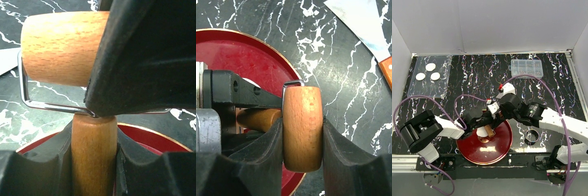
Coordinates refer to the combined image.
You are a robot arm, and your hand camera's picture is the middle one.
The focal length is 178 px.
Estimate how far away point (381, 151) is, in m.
0.29
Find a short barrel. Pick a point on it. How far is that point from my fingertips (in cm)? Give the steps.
Where the fingertips would meet: at (297, 120), depth ≈ 14.9 cm
Short barrel: at (302, 126), depth ≈ 11.9 cm
Ahead = object depth - fingertip depth = 11.9 - 14.9 = -3.0 cm
Right of the fingertips ≈ 0.5 cm
Down from the fingertips ≈ 0.0 cm
Total distance = √(ahead² + right² + down²) = √((-3.0)² + 0.5² + 0.0²) = 3.0 cm
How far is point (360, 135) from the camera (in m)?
0.29
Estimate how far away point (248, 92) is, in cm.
14.1
